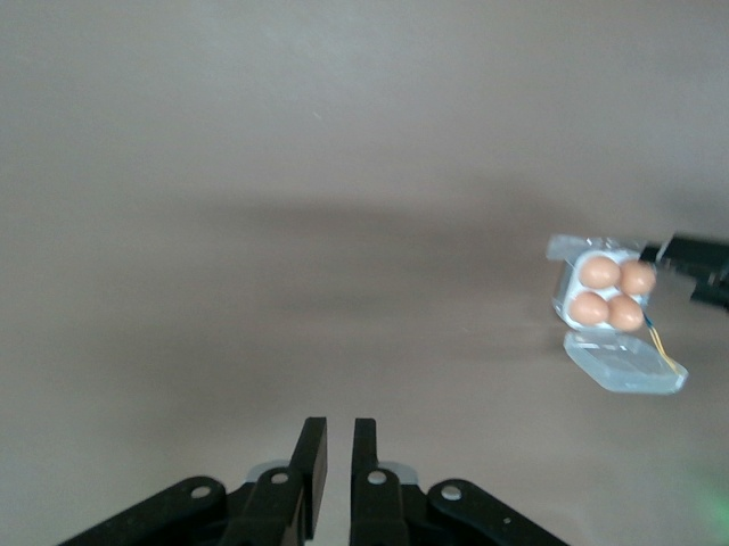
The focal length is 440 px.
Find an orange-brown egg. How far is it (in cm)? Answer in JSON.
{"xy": [627, 313], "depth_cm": 53.0}
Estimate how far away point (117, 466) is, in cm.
57.5
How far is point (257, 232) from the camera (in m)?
0.489
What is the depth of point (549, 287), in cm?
55.5
